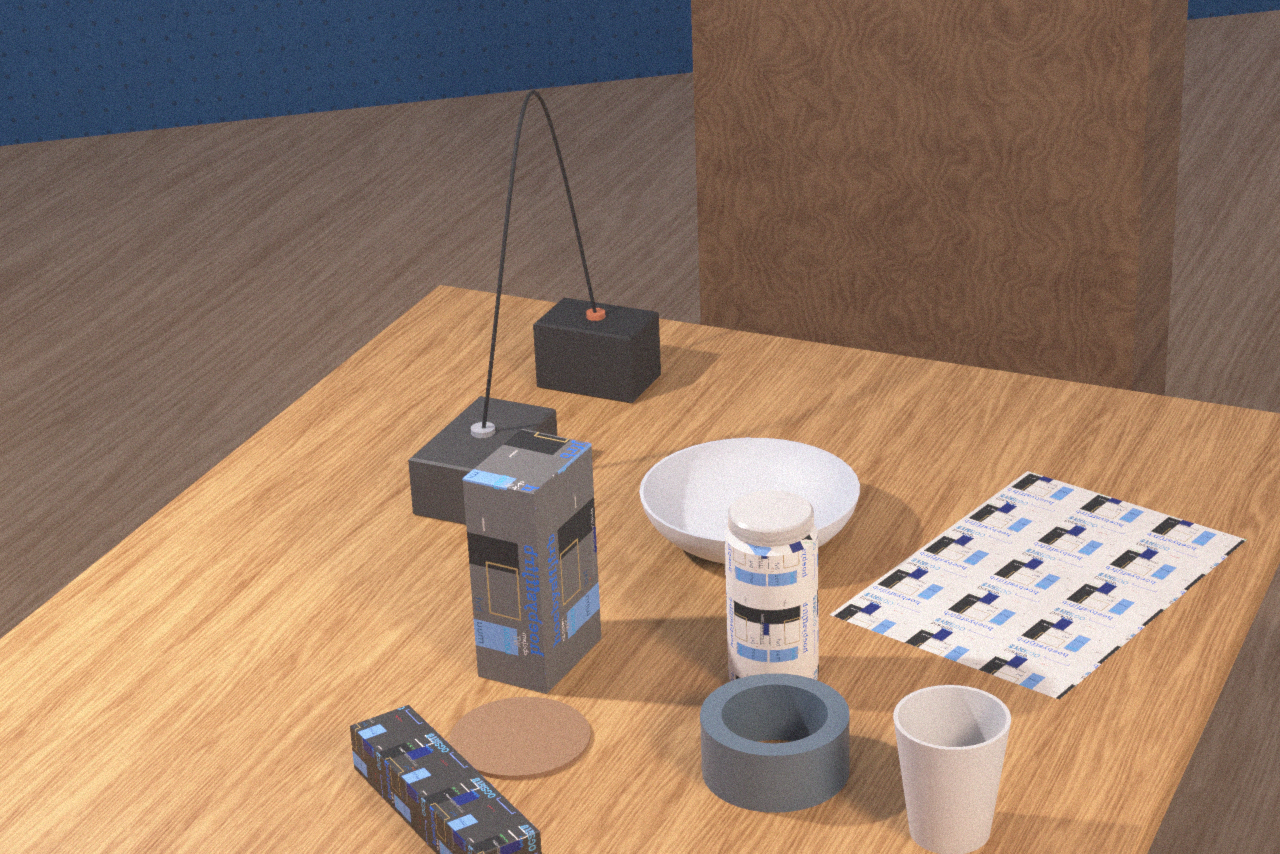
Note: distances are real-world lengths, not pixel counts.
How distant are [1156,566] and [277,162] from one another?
2.924 metres

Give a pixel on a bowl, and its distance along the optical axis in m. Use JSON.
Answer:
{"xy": [737, 469], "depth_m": 2.231}

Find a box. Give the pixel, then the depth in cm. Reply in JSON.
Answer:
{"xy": [533, 559], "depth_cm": 191.8}

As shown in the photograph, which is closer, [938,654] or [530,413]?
[938,654]

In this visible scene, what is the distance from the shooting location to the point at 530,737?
1912 mm

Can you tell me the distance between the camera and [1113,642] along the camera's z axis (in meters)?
2.005

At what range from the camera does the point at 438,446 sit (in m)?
2.222

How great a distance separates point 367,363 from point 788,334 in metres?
0.962

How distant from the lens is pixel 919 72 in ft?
10.228

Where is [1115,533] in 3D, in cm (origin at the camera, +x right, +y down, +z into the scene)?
(39.5, 8.9, 215.7)

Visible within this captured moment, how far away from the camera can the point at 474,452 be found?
7.249 feet

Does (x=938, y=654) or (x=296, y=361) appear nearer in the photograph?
(x=938, y=654)

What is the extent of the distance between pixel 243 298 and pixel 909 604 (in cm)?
233.3

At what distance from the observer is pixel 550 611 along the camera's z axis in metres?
1.950

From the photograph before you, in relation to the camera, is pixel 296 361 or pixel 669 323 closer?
pixel 669 323

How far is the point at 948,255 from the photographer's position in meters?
3.207

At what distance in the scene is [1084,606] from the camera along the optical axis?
6.741 ft

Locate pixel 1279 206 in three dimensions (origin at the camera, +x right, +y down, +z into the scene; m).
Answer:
(1.082, -0.373, 4.389)

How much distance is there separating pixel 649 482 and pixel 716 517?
0.068 metres
